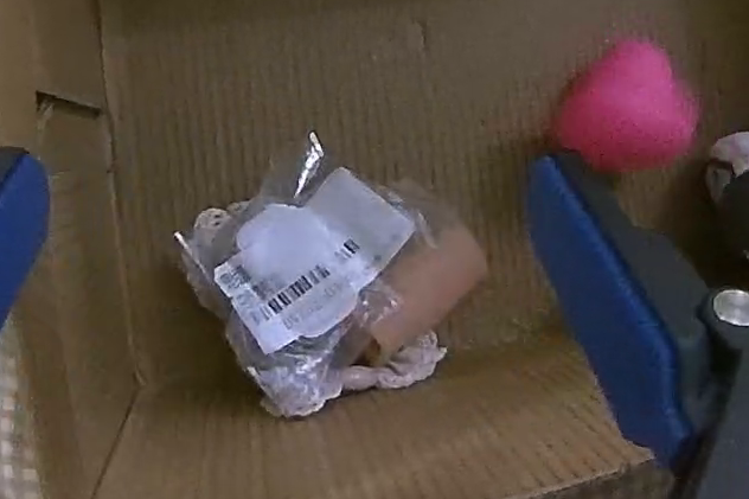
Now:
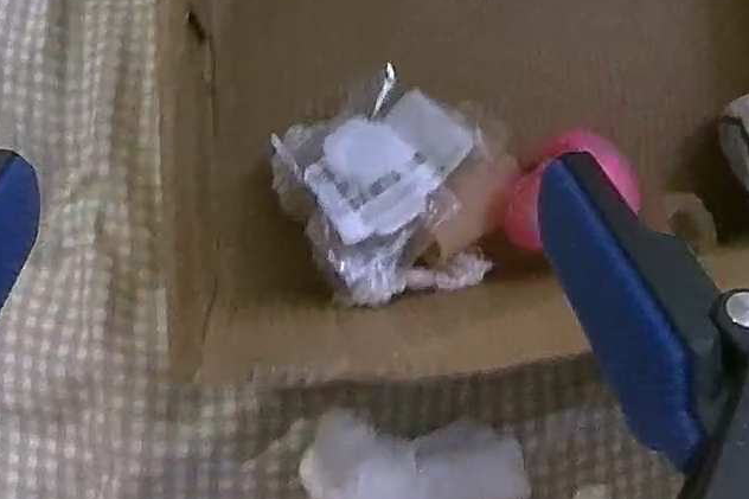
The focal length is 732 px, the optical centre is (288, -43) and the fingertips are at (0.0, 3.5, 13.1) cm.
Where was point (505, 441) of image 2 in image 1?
out of view
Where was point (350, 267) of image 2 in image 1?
[274, 377]
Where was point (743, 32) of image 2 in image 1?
[732, 51]
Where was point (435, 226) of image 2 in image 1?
[373, 325]
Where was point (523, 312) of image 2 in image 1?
[472, 438]
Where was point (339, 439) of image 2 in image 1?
out of view
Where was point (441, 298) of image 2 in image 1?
[384, 404]
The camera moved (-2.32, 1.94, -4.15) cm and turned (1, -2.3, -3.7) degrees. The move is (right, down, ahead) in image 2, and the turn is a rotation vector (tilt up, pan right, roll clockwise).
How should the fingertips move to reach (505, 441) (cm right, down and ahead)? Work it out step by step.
In image 1: out of view, so can't triangulate
Estimated depth ≈ 18.5 cm
Right of the camera ≈ 6.8 cm
Down from the camera ≈ 15.1 cm
From the fingertips = (right, down, depth) - fingertips = (6.8, 15.1, 18.5) - (0.0, 3.5, 13.1) = (6.8, 11.6, 5.4) cm
Between the fingers? no
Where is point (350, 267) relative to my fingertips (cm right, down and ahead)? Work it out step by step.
In image 1: (274, 377)
Lens distortion: too large to triangulate
Estimated depth ≈ 21.6 cm
Right of the camera ≈ 2.0 cm
Down from the camera ≈ 9.8 cm
From the fingertips = (right, down, depth) - fingertips = (2.0, 9.8, 21.6) - (0.0, 3.5, 13.1) = (2.0, 6.3, 8.5) cm
Between the fingers? no
